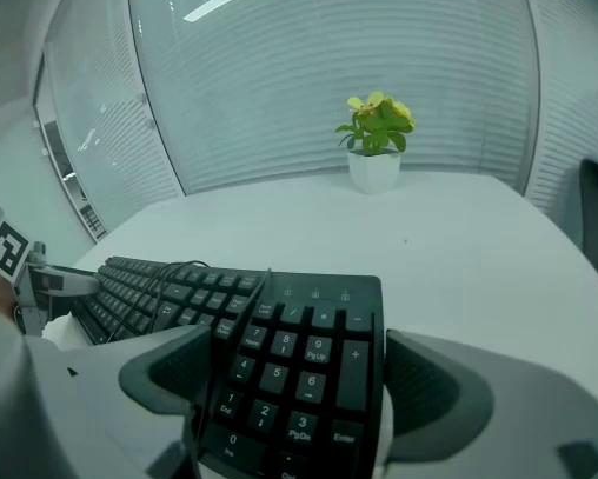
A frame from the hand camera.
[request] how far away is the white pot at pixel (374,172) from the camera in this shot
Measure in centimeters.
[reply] approximately 25.1 cm
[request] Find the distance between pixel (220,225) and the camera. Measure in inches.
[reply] approximately 11.6 in
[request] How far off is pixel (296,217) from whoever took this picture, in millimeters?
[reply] approximately 265 mm
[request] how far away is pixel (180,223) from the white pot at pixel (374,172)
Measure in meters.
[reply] approximately 0.390 m
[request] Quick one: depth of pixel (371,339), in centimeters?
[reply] approximately 9.2 cm
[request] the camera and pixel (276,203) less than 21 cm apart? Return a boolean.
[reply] false
